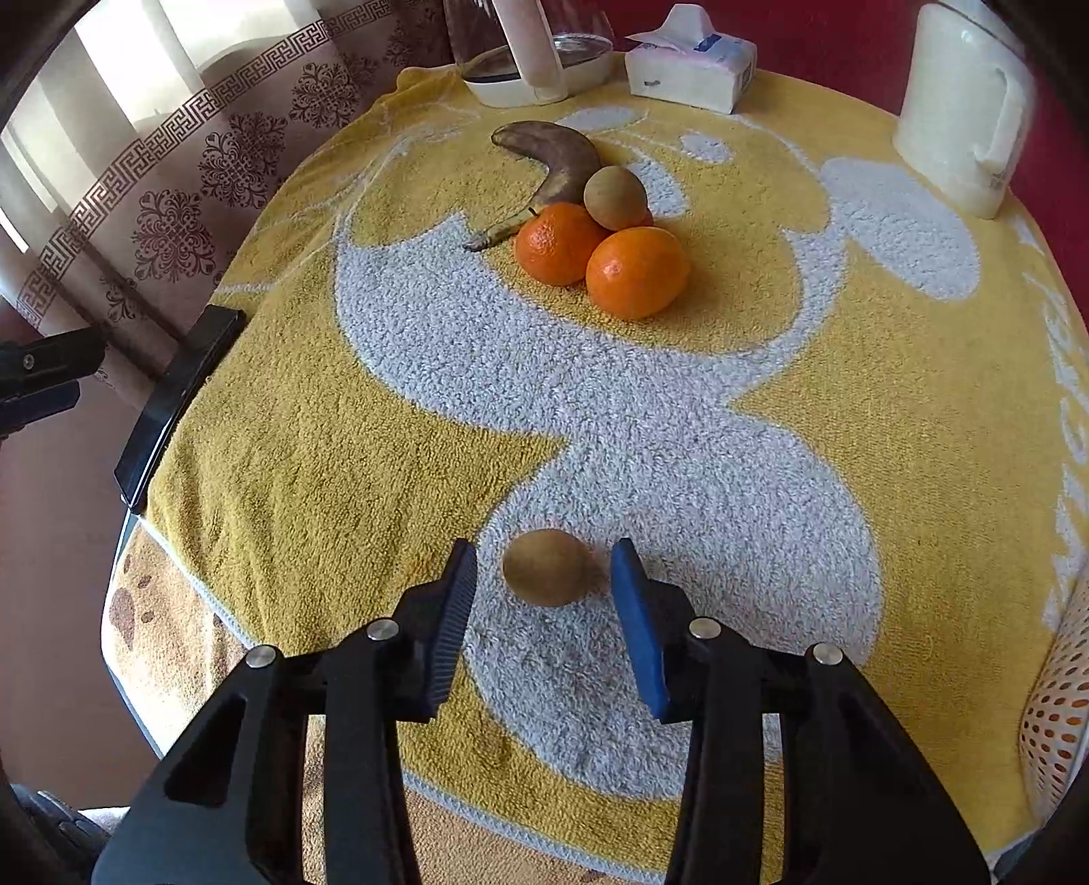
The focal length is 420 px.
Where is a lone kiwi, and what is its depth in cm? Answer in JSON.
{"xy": [546, 567], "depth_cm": 12.3}
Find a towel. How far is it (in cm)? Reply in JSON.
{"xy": [749, 423], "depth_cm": 14.5}
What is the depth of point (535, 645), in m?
0.129
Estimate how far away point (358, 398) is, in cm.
18.7
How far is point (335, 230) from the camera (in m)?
0.246
